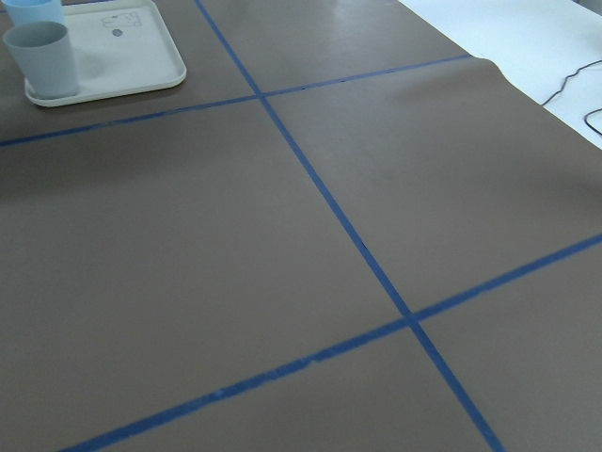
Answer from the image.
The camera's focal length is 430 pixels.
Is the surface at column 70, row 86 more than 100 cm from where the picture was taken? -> No
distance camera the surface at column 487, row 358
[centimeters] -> 38.6
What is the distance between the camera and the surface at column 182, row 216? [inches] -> 18.8
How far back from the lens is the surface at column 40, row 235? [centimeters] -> 44.9
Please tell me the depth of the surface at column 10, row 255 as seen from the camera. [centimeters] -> 43.0
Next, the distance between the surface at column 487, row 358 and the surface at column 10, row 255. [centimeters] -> 46.4
